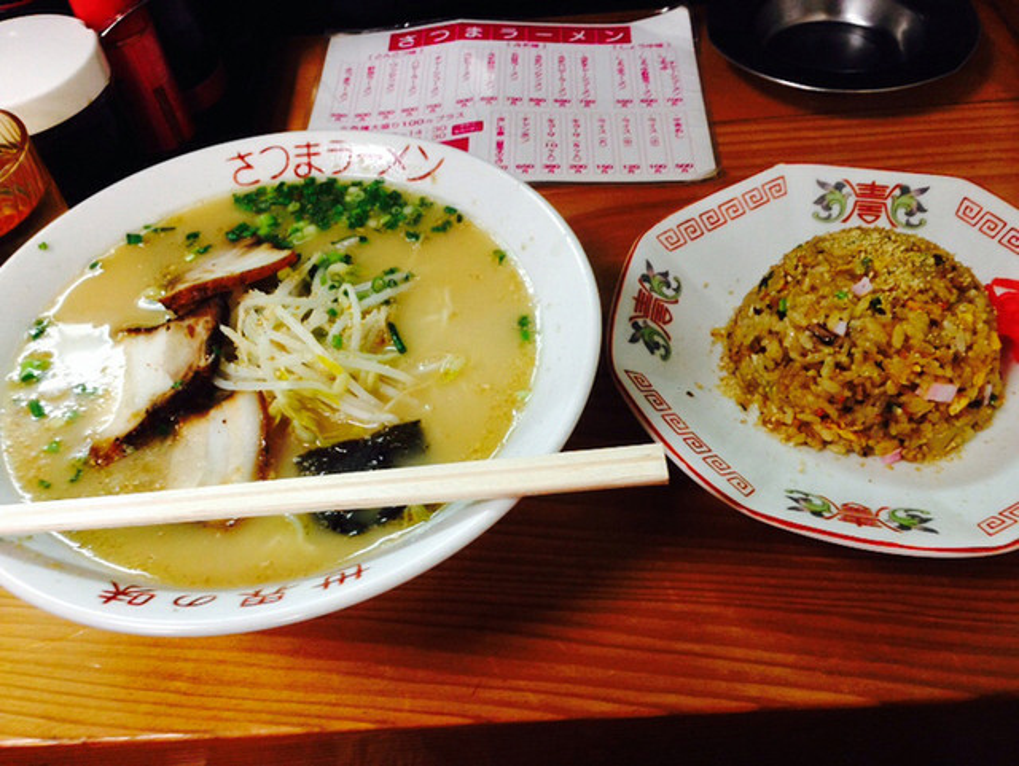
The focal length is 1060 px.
Operator: How long is the chashu pork slice at 158,373 in reality?
Robot: 0.082 metres
Operator: How far does the paper menu on table extend at its longest?
Robot: 0.239 metres
Operator: between the chashu pork slice at 158,373 and the paper menu on table which is further from camera
Robot: The paper menu on table
